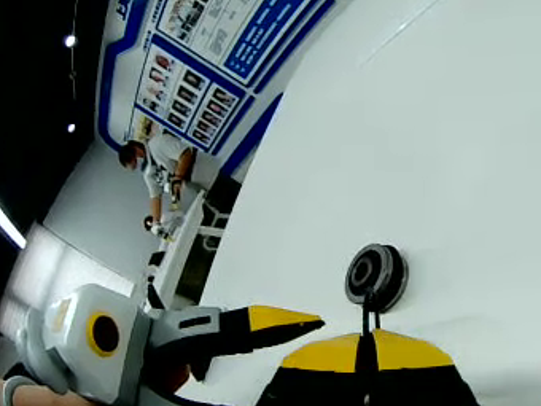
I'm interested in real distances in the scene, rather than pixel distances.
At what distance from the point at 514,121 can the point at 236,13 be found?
8.401 ft

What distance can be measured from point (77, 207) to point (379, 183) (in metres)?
4.786

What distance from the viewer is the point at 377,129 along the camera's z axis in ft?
1.065

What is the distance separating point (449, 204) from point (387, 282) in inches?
2.43

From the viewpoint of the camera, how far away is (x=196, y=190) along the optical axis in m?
2.413

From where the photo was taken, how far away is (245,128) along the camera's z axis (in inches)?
131.64

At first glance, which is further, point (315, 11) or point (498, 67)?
point (315, 11)

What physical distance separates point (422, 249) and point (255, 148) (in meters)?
3.458

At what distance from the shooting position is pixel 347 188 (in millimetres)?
323

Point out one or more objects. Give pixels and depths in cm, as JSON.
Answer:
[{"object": "wheel", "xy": [374, 276], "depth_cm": 19.1}]

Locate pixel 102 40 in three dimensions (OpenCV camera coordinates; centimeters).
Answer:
(-184.8, -154.3, 288.5)

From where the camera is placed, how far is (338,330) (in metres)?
0.230

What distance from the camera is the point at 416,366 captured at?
0.260 feet

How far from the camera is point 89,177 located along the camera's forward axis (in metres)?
4.294

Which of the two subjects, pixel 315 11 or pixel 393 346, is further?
pixel 315 11

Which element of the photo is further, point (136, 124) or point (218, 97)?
point (136, 124)

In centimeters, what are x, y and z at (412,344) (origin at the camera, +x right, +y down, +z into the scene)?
(4.1, 4.5, 9.0)

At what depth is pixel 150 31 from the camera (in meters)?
2.634
